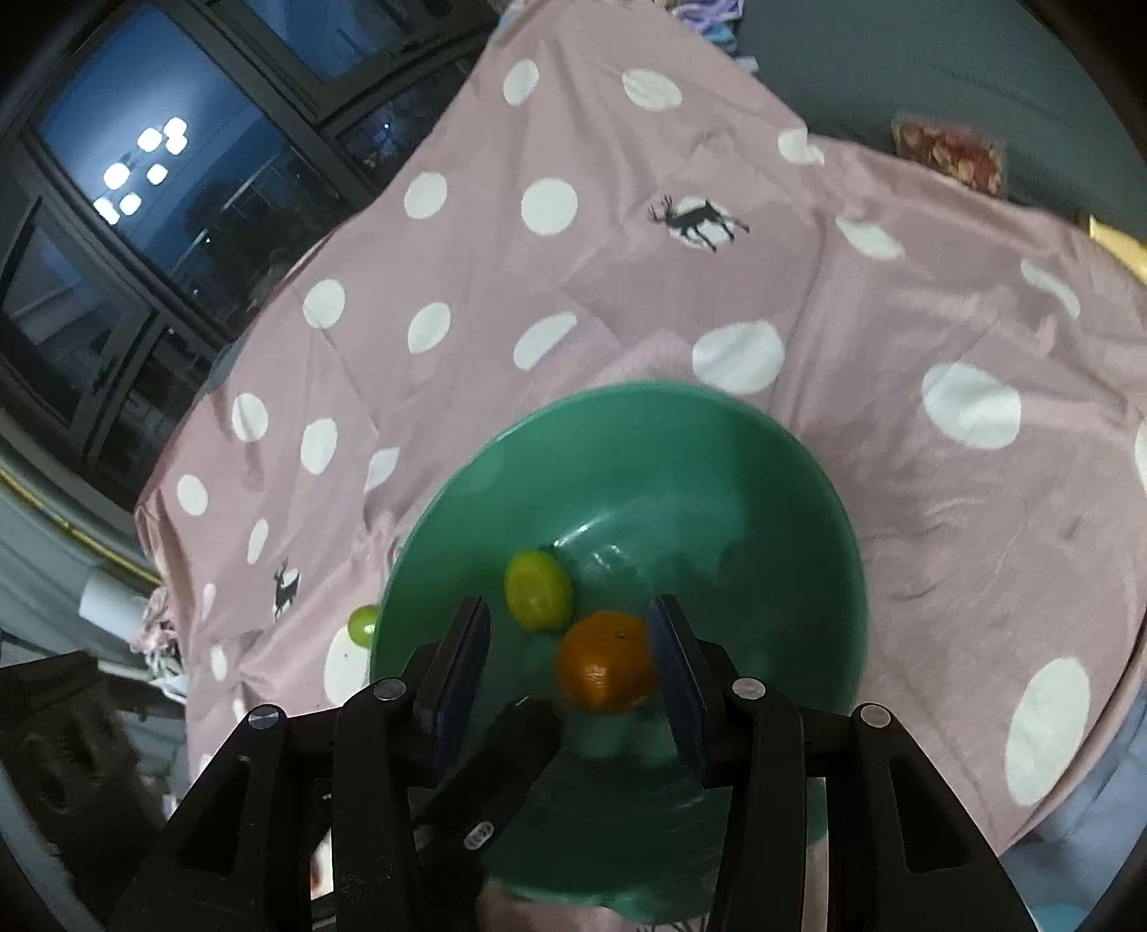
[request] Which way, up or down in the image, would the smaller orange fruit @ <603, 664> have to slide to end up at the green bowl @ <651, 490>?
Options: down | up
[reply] up
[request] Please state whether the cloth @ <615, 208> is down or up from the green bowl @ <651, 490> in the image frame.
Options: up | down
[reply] up
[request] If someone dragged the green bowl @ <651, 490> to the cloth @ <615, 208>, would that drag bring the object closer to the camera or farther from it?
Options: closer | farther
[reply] farther
